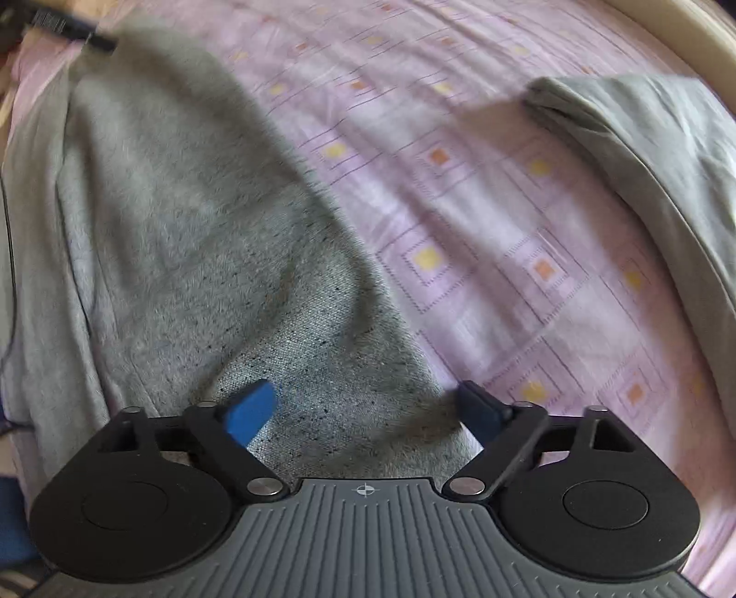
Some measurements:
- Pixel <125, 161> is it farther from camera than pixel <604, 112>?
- Yes
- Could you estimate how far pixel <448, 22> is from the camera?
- Approximately 0.187 meters
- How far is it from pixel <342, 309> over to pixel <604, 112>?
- Approximately 0.182 meters
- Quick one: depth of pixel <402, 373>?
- Approximately 0.122 meters
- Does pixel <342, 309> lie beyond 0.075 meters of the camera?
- Yes
